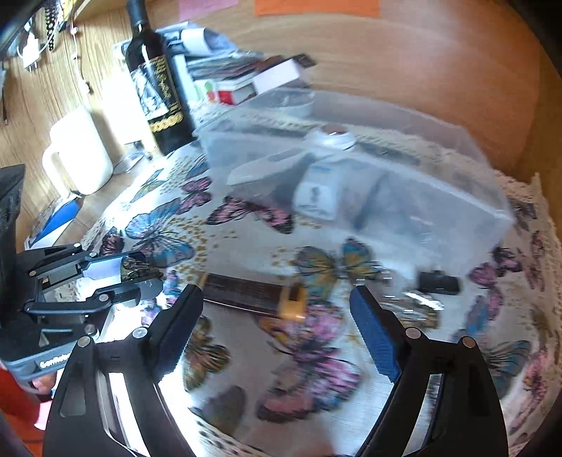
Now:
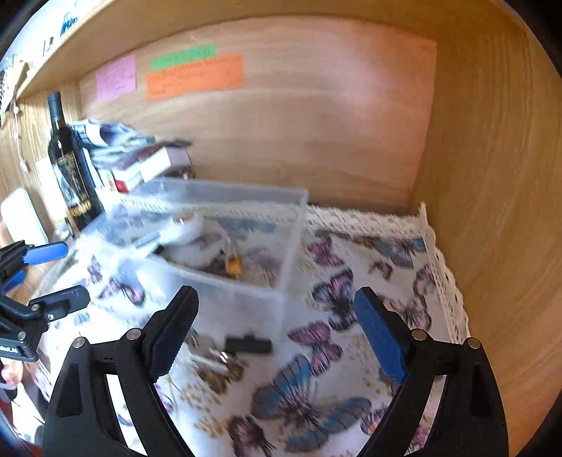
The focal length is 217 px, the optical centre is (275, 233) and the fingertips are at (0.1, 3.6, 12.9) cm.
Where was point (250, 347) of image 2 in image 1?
[446, 282]
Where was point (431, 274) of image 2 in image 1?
[540, 241]
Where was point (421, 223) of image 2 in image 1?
[534, 191]
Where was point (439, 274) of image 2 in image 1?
[549, 241]
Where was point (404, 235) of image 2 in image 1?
[520, 198]
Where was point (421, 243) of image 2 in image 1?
[533, 209]
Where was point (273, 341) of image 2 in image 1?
[458, 281]
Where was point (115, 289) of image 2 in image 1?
[239, 209]
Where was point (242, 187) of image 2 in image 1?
[394, 109]
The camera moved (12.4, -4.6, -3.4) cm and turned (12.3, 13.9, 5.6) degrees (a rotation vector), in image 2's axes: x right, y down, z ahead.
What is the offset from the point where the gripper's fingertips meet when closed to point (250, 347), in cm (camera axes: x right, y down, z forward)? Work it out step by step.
In image 1: (446, 282)
Lens distortion: too large to triangulate
Depth ≈ 18.1 cm
Right of the camera ≈ -2.3 cm
Down from the camera ≈ 10.6 cm
From the fingertips = (right, down, depth) - fingertips = (-2.3, 10.6, 18.1) - (0.1, 3.6, 12.9) = (-2.4, 7.0, 5.2) cm
Between the fingers? no
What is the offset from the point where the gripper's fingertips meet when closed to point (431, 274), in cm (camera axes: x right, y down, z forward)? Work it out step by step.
In image 1: (540, 241)
Lens distortion: too large to triangulate
Depth ≈ 23.4 cm
Right of the camera ≈ 20.9 cm
Down from the camera ≈ 5.6 cm
From the fingertips = (right, down, depth) - fingertips = (20.9, 5.6, 23.4) - (0.1, 3.6, 12.9) = (20.8, 2.0, 10.5) cm
Between the fingers? no
